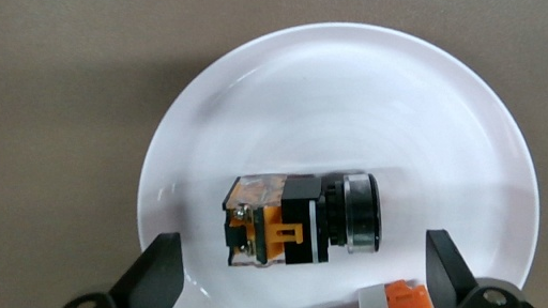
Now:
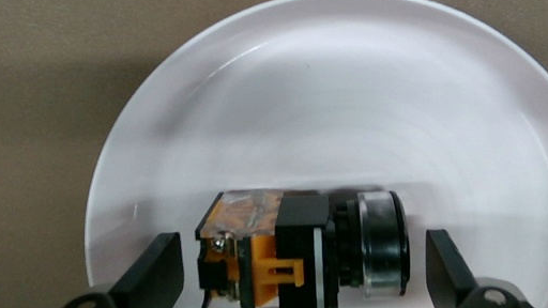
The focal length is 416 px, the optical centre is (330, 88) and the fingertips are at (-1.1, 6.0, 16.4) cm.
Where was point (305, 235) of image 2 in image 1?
[303, 206]
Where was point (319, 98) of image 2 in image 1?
[315, 103]
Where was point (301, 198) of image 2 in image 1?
[300, 180]
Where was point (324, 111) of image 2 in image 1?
[319, 113]
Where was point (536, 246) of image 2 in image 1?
[484, 215]
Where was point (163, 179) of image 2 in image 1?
[194, 166]
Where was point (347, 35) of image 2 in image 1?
[336, 54]
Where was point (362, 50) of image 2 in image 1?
[348, 66]
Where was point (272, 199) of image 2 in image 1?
[278, 181]
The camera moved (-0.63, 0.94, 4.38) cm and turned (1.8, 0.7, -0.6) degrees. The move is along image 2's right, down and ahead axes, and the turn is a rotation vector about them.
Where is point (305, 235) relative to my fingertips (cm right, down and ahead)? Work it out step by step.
In image 1: (303, 206)
Lens distortion: small
With the camera's turn undone = (303, 206) rotated by (-1.8, -0.7, 0.6) degrees = (296, 220)
Shift in y = 220 - 235 = -15 px
Pixels from centre = 220 - 88 = 132 px
Depth = (focal length * move down - pixels from centre * move ahead) / shift = (416 * 0.94 - 132 * 4.38) / (-15) = (391.04 - 578.16) / (-15) = -187.12 / (-15) = 12.5 cm
Right of the camera = (x - centre x) * depth / focal length = (305 - 330) * 12.5 / 416 = -0.8 cm
Down from the camera = (y - centre y) * depth / focal length = (235 - 88) * 12.5 / 416 = 4.4 cm
Offset = (right, down, depth) - fingertips = (-0.8, 4.4, 12.5) - (-1.1, 6.0, 16.4) = (0.3, -1.6, -3.9) cm
Would closing now pinch that exact spot? no
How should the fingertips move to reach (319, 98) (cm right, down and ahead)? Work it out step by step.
In image 1: (315, 103)
Lens distortion: small
With the camera's turn undone = (315, 103) rotated by (-1.8, -0.7, 0.6) degrees = (310, 116)
Shift in y = 116 - 98 = 18 px
Pixels from centre = 116 - 88 = 28 px
Depth = (focal length * move down - pixels from centre * move ahead) / shift = (416 * 0.94 - 28 * 4.38) / 18 = (391.04 - 122.64) / 18 = 268.4 / 18 = 14.9 cm
Right of the camera = (x - centre x) * depth / focal length = (319 - 330) * 14.9 / 416 = -0.4 cm
Down from the camera = (y - centre y) * depth / focal length = (98 - 88) * 14.9 / 416 = 0.4 cm
Offset = (right, down, depth) - fingertips = (-0.4, 0.4, 14.9) - (-1.1, 6.0, 16.4) = (0.7, -5.6, -1.5) cm
Would closing now pinch that exact spot? no
